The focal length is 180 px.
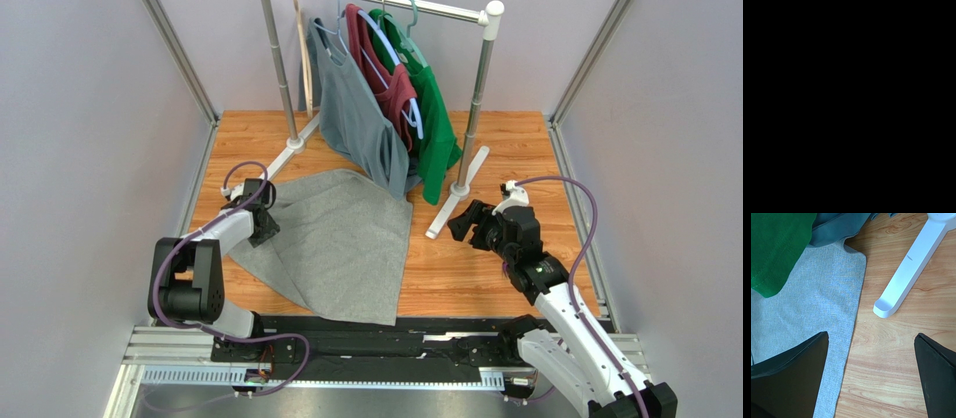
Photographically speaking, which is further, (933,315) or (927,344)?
(933,315)

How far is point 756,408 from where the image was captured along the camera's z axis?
0.214 feet

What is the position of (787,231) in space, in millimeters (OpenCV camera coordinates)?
(-51, -66, 148)

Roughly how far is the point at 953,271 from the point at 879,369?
189 millimetres

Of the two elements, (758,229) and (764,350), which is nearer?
(758,229)

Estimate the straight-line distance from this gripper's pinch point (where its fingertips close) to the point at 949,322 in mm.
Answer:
155

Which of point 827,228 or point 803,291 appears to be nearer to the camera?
point 827,228

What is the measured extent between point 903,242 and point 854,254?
0.093m

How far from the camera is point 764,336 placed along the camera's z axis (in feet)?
1.587

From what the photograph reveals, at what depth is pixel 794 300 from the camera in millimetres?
435

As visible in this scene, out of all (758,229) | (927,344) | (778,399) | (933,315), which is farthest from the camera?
(933,315)

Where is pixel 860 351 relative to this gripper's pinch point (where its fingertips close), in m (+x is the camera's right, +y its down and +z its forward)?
(-0.001, 0.047, 0.174)

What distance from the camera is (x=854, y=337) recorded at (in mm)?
334

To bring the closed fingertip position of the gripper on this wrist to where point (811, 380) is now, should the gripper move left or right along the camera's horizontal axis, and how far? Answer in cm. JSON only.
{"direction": "left", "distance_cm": 3.9}

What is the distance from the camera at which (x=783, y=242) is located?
0.480ft

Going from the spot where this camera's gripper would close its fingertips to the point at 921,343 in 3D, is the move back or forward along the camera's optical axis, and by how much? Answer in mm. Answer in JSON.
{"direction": "back", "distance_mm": 26}

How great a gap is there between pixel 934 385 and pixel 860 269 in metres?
0.275

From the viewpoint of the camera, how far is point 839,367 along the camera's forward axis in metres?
0.344

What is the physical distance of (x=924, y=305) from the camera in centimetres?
26.8

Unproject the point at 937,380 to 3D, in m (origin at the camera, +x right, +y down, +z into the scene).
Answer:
(0.044, 0.034, 0.092)

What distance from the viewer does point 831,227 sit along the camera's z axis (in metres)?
0.305

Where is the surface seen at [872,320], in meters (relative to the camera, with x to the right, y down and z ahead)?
(0.034, 0.009, 0.316)

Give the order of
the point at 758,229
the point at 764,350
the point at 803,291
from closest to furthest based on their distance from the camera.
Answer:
the point at 758,229, the point at 803,291, the point at 764,350

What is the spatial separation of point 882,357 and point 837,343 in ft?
0.319

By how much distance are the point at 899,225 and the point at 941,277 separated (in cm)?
12.1

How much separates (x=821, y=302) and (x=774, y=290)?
242 mm

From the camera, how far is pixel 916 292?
0.910 ft
